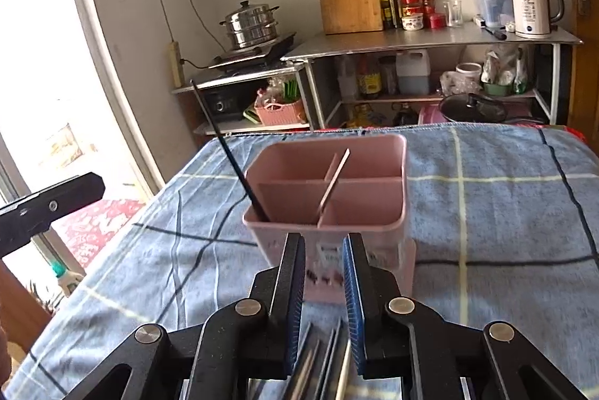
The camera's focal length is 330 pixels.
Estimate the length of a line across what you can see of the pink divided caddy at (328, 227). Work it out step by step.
True span ~ 17.1 cm
Edges: (320, 138), (335, 302)
Apparent span = sqrt((335 - 320)**2 + (302 - 138)**2) = 165 px
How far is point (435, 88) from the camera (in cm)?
149.7
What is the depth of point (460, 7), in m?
1.257
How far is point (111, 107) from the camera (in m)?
1.295
